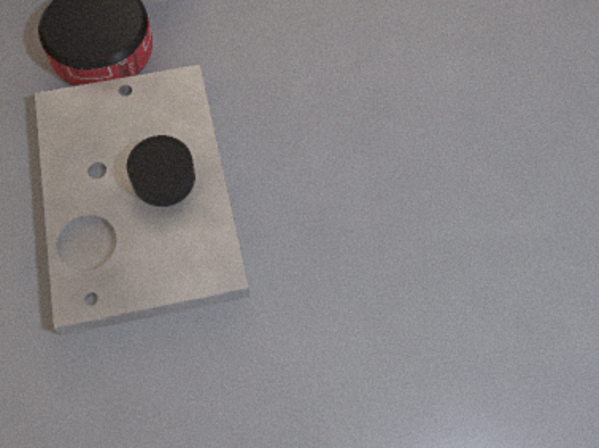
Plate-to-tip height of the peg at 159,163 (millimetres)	21 mm
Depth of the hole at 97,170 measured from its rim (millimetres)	8 mm
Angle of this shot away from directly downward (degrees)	23 deg
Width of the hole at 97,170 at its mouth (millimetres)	13 mm
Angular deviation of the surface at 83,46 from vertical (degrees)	90 deg
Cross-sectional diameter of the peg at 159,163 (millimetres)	45 mm
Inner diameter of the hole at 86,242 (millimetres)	40 mm
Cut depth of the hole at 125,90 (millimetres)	10 mm
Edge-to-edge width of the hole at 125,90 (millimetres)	10 mm
